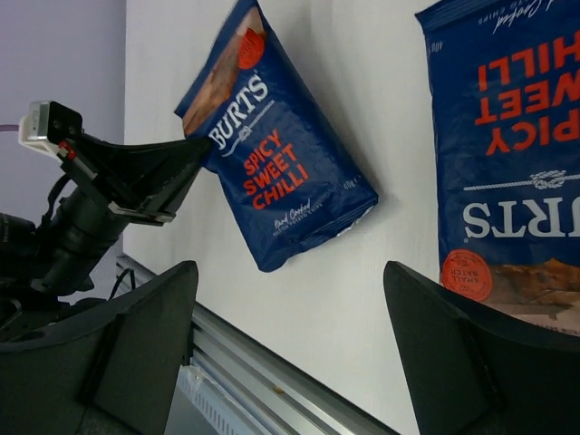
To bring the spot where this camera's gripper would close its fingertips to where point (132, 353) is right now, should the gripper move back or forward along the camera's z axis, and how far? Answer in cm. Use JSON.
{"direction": "back", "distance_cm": 6.0}

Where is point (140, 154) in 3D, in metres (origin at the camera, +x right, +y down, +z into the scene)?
(-0.138, -0.061, 0.320)

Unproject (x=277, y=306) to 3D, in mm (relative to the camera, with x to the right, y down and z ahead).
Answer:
(-16, 84, 349)

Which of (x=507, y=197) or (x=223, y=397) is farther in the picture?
(x=223, y=397)

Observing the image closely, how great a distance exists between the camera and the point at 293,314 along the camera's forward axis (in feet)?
1.090

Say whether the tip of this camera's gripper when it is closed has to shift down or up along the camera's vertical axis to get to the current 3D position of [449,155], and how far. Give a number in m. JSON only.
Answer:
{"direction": "up", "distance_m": 0.056}

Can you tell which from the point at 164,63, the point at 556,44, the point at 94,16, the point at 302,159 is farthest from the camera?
the point at 94,16

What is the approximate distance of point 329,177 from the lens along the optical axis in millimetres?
256

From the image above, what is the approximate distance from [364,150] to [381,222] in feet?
0.180

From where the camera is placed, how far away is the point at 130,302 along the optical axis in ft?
0.320

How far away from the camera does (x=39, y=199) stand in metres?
0.695

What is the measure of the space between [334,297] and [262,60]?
0.194 meters

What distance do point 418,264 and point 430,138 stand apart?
0.081 metres

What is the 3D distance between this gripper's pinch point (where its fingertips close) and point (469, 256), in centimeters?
10.5

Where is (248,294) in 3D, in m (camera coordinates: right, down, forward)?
(-0.049, 0.081, 0.389)

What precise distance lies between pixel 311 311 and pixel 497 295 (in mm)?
165

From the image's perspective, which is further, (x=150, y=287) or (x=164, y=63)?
(x=164, y=63)

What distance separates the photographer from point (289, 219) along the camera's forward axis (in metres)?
0.283

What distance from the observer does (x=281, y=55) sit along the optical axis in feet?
0.885

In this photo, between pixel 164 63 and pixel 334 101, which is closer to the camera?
pixel 334 101

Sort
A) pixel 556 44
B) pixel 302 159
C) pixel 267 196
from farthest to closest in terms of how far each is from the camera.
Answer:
pixel 267 196, pixel 302 159, pixel 556 44

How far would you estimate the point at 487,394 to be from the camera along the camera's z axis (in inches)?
2.80

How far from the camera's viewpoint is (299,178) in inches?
10.65

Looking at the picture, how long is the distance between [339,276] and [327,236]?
3.7 centimetres

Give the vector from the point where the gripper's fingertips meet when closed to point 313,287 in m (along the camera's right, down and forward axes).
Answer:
(0.019, 0.038, 0.161)

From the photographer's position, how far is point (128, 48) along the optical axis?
70.9 centimetres
